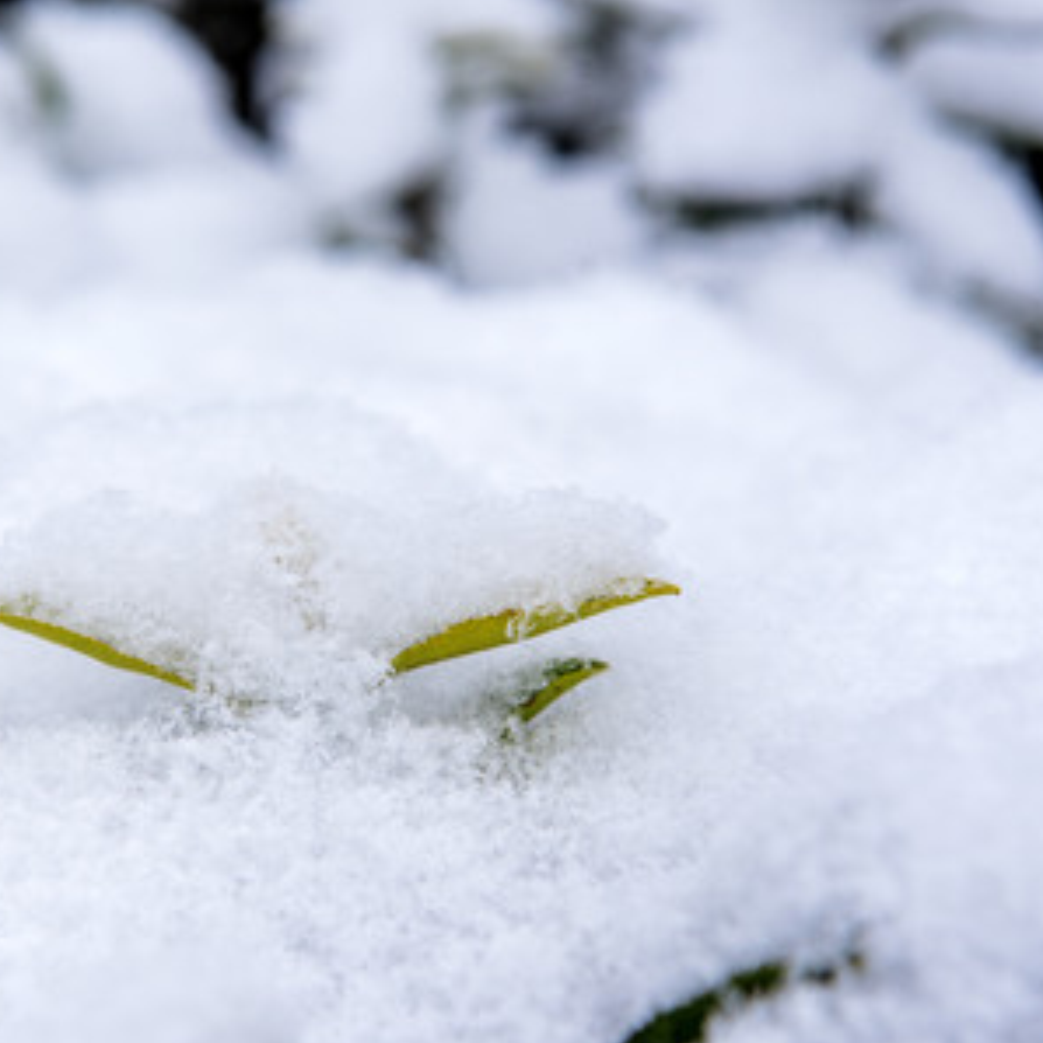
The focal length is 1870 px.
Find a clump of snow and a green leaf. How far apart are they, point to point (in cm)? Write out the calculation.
Clump of snow: pixel (306, 561), depth ≈ 22.0 cm
Green leaf: pixel (523, 624), depth ≈ 21.1 cm
Offset across the image ≈ 2.6 cm
Depth offset = 22.0 - 21.1 = 0.9 cm
Straight-line distance = sqrt(offset across the image^2 + depth offset^2) = sqrt(2.6^2 + 0.9^2) = 2.8 cm
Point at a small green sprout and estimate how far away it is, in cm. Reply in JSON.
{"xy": [404, 663], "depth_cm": 21.4}
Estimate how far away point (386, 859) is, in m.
0.20
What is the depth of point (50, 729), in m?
0.22
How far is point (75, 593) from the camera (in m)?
0.21
